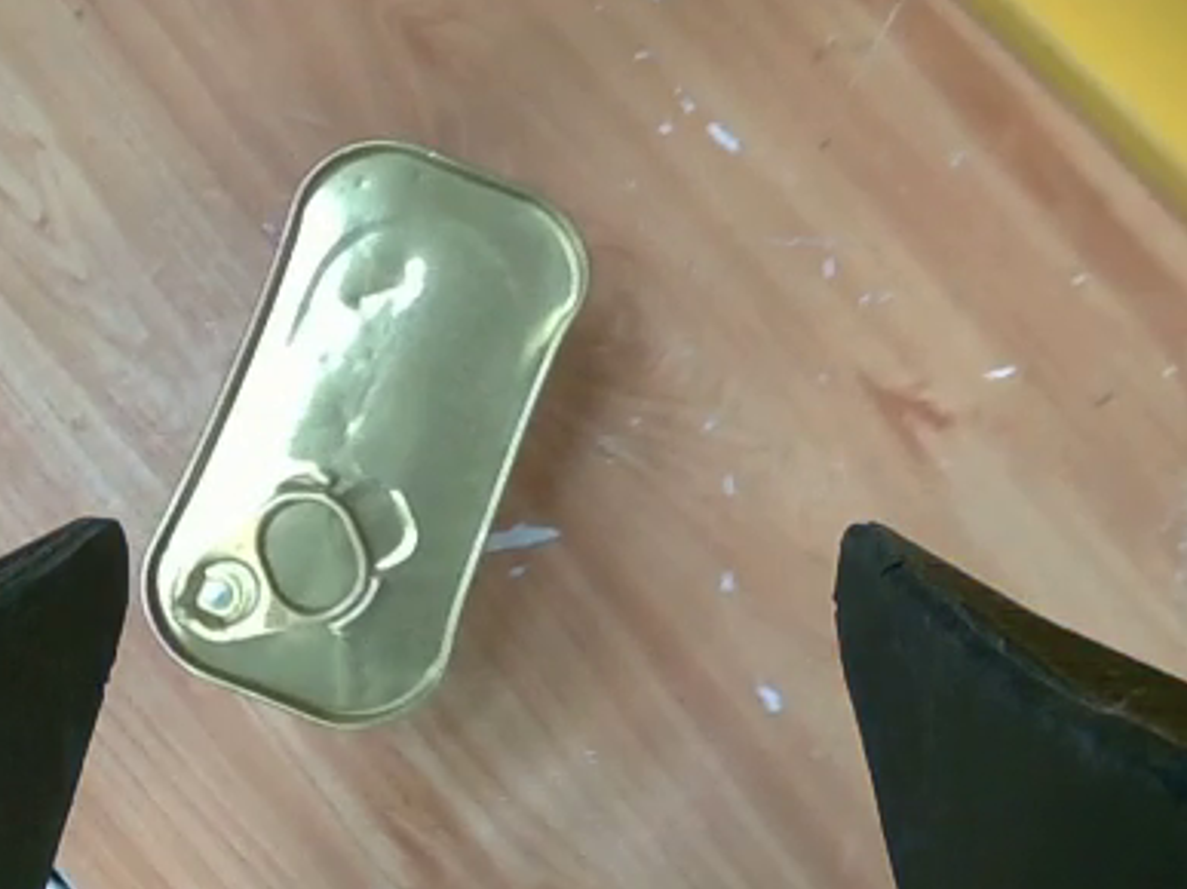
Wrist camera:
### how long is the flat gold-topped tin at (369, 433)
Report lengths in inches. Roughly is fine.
4 in

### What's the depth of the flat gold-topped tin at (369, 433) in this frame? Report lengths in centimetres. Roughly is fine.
21 cm

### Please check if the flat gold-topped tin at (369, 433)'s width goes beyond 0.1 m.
no

